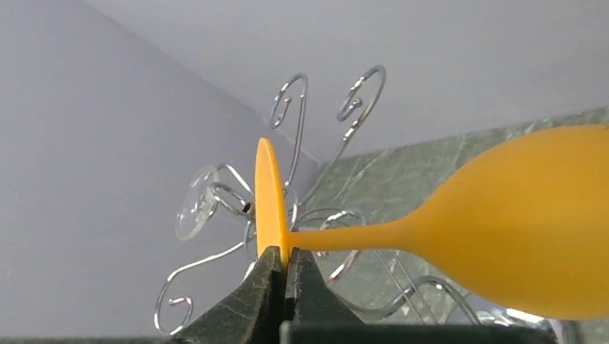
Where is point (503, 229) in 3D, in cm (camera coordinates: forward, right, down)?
(15.4, 6.7, 2.0)

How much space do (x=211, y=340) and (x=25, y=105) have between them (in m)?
0.730

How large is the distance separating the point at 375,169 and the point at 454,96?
0.707 feet

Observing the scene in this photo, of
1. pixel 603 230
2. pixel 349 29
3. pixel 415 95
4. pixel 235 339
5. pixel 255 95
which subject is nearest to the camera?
pixel 235 339

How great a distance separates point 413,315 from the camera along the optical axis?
0.585m

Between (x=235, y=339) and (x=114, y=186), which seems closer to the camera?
(x=235, y=339)

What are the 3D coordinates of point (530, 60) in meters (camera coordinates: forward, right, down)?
(0.519, 0.252, -0.124)

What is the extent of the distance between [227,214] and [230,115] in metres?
0.184

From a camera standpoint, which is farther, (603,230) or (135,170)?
(135,170)

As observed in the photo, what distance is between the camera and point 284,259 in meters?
0.130

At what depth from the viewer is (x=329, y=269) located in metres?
0.765

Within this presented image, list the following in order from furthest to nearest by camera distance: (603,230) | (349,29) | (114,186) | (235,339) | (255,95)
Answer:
(255,95)
(114,186)
(349,29)
(603,230)
(235,339)

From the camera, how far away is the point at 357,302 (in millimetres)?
672

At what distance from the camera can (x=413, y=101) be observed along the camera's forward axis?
2.189 ft

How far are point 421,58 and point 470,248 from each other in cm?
46.5

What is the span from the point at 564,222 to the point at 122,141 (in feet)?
2.343

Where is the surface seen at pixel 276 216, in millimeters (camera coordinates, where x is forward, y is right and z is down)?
(148, -9, 14)

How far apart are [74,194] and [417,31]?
1.779ft

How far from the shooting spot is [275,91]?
79.2 cm

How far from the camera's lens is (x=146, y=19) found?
743mm

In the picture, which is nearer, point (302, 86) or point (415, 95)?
point (415, 95)

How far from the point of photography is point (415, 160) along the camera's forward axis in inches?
28.92

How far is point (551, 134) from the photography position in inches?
6.84
